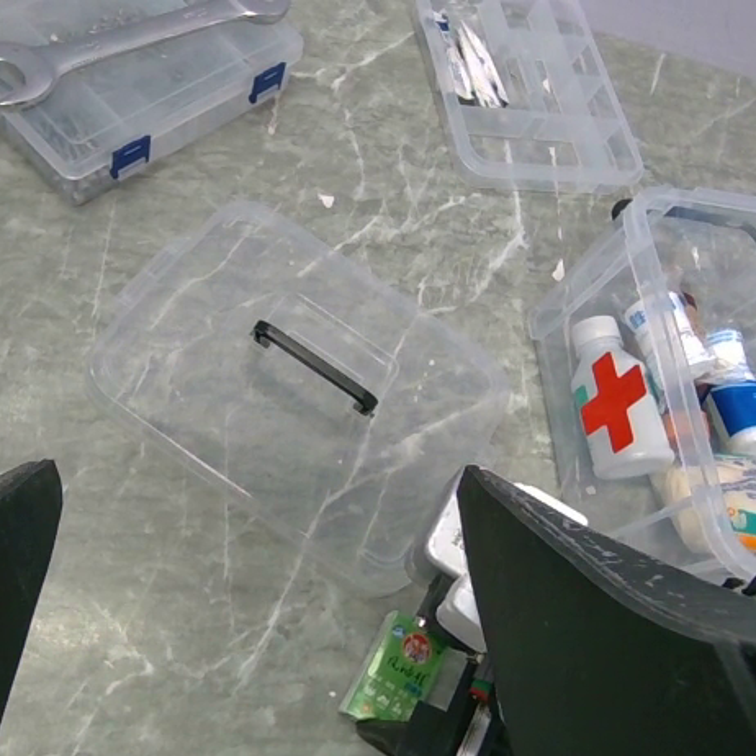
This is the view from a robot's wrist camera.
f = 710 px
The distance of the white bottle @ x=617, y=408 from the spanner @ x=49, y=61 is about 15.3 inches.
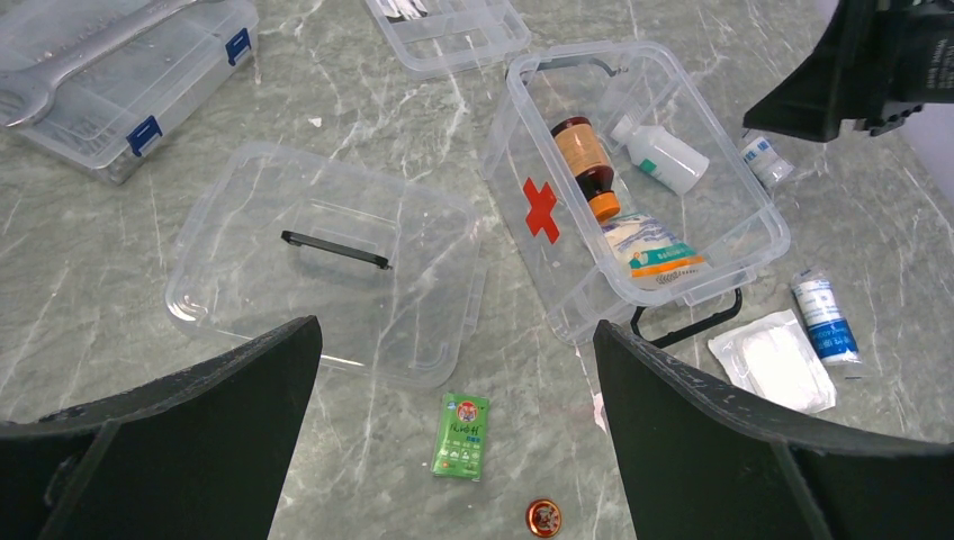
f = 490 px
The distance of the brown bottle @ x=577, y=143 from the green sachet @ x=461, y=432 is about 11.1 inches.
